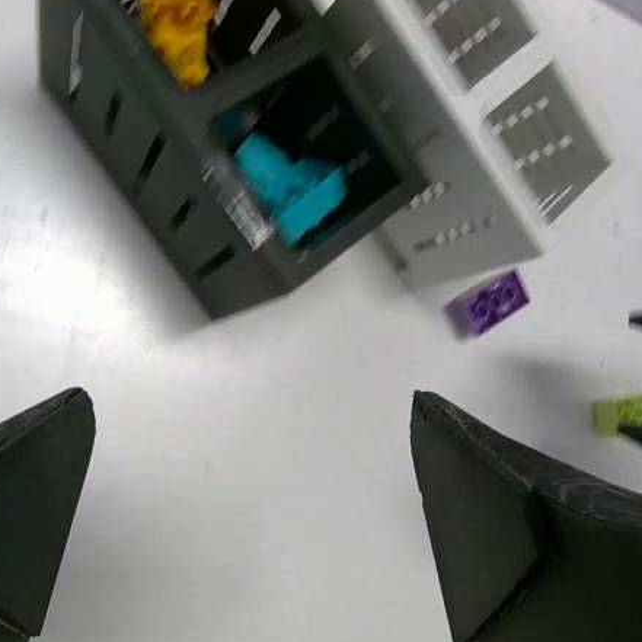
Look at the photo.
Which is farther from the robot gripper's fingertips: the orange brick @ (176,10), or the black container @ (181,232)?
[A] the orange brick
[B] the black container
A
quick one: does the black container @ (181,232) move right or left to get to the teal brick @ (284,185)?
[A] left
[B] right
B
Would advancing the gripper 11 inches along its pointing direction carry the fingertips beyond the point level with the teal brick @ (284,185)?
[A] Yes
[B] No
A
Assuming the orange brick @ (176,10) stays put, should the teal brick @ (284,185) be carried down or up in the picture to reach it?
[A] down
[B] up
B
